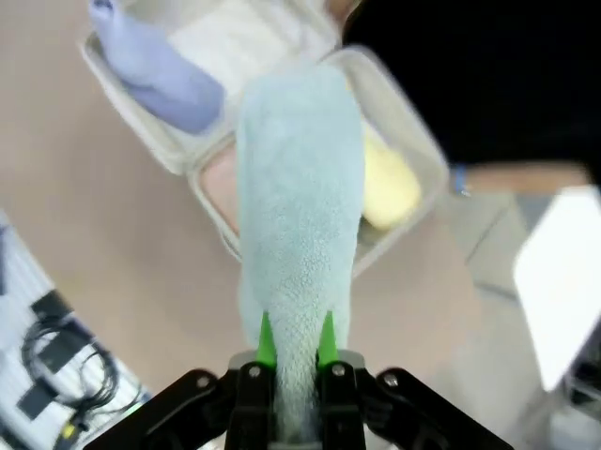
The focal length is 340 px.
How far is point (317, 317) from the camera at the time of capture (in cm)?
12.7

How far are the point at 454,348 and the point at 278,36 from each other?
69.6 cm

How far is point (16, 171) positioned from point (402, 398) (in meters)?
0.59

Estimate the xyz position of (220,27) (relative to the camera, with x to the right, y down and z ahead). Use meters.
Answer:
(-0.127, -0.322, 0.458)

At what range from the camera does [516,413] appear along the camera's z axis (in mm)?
2210

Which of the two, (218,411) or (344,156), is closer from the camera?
(218,411)

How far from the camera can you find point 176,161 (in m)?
0.35

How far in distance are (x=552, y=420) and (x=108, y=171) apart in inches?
153.00

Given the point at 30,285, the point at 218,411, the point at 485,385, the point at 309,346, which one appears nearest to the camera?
the point at 218,411

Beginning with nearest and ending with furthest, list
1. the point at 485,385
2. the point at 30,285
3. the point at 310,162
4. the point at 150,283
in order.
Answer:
the point at 310,162, the point at 150,283, the point at 30,285, the point at 485,385

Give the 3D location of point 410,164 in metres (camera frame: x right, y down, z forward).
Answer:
(0.162, -0.101, 0.480)

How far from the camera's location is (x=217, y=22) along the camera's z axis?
17.95 inches

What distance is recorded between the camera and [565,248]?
0.78 metres

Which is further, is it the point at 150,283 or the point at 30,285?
the point at 30,285

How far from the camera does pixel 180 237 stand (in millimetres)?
488

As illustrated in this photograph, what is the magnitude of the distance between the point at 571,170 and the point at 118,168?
0.67 meters

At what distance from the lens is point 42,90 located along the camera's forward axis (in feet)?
1.31

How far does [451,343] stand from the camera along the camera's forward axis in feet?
2.14

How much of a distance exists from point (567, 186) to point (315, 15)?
18.07 inches

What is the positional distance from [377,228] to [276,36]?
1.118 feet

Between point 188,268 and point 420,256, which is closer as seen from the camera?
point 188,268

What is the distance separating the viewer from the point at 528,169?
45.5 cm

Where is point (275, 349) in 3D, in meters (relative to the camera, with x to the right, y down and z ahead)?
(-0.009, 0.043, 0.119)
